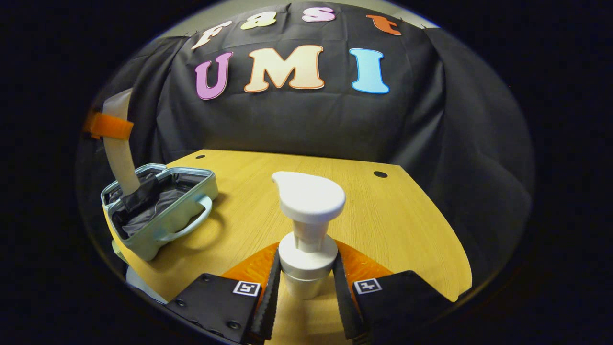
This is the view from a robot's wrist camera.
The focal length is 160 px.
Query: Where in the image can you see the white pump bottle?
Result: column 306, row 225
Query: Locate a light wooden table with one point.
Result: column 383, row 225
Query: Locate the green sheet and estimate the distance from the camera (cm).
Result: I can't answer that: there isn't a green sheet in the photo.
